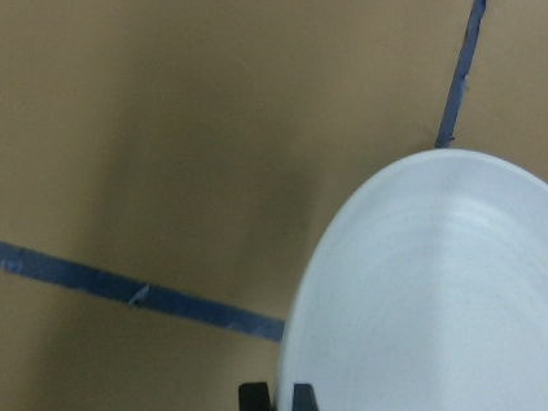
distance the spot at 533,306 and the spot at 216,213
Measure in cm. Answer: Estimated: 13 cm.
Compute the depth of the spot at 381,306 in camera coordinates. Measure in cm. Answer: It's about 19 cm away.
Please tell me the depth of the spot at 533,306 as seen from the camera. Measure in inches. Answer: About 9 in.
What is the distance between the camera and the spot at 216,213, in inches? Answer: 10 in.
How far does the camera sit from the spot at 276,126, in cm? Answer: 28 cm from the camera.
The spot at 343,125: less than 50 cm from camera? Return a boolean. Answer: true
